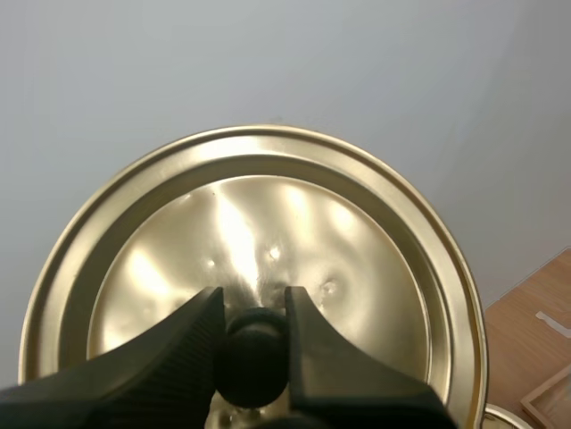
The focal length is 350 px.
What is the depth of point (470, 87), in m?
0.427
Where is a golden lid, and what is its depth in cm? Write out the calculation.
Position in the image: (357, 259)
Edges: (56, 244), (473, 287)
Size in pixels = √((473 − 56)² + (287 − 244)²) = 419 px
Actual size ≈ 16.0 cm
Distance from the camera = focal length × actual size / size in pixels = 350 × 16.0 / 419 = 13.4 cm
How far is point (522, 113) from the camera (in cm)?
46.7
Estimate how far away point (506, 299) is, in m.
0.599
